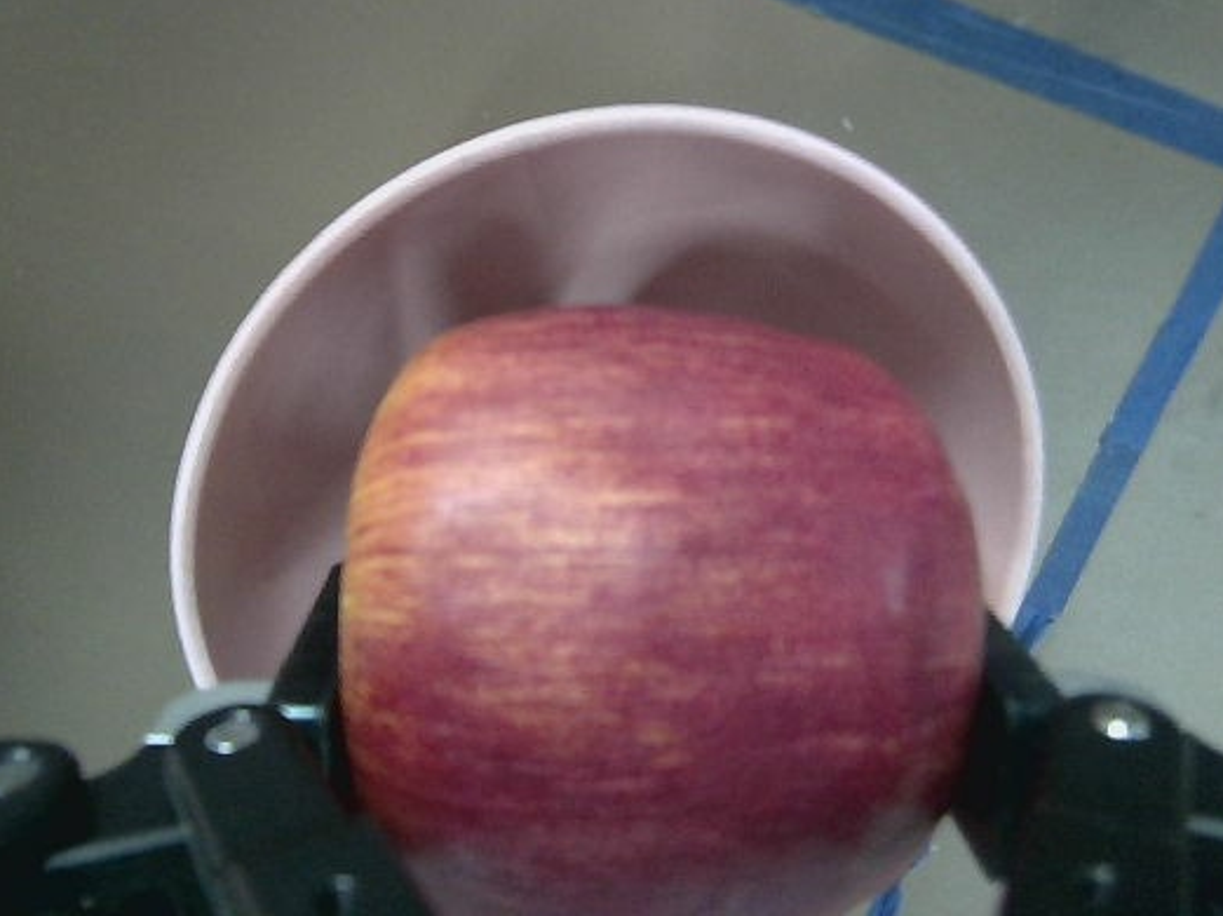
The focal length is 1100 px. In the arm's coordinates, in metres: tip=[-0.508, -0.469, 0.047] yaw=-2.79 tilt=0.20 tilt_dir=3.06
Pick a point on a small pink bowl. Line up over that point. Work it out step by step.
Small pink bowl: pixel (491, 238)
Spot straight below the gripper: (635, 614)
Offset right in the image ≈ -0.017 m
Offset up in the image ≈ 0.052 m
Image right, in the arm's axes = (cos(yaw), sin(yaw)) = (cos(-2.79), sin(-2.79)) = (-0.939, -0.344)
Image up, in the arm's axes = (-sin(yaw), cos(yaw)) = (0.344, -0.939)
Move = offset right * image right + offset up * image up = -0.017 * (-0.939, -0.344) + 0.052 * (0.344, -0.939) = (0.034, -0.043) m
Goal = tip + move = (-0.508, -0.469) + (0.034, -0.043) = (-0.474, -0.512) m
Length of the move = sqrt(0.034^2 + (-0.043)^2) = 0.055 m
Already lined up (within 0.02 m)? 0.055 >= 0.02, so no
